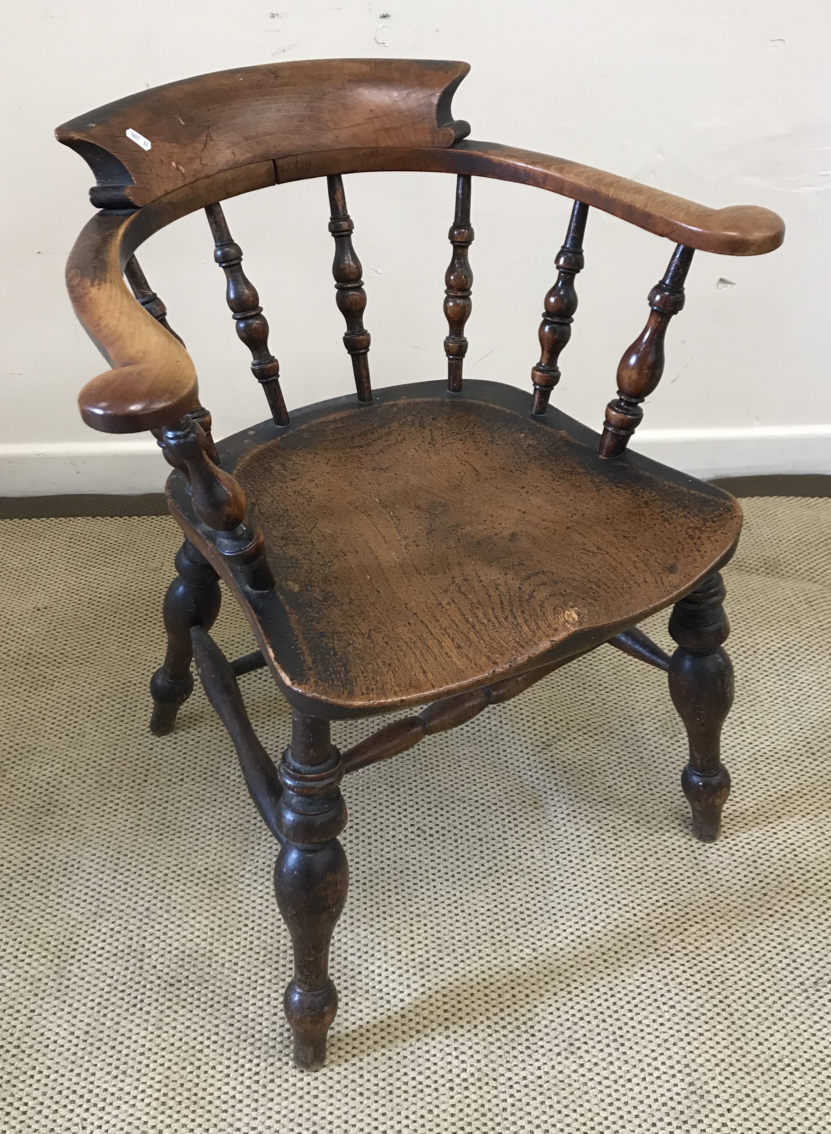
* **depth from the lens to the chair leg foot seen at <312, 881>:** 46.0 inches.
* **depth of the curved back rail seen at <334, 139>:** 53.2 inches.
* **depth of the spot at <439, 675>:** 43.7 inches.
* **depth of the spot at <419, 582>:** 47.7 inches.
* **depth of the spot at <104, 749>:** 63.5 inches.
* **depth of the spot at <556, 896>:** 57.1 inches.
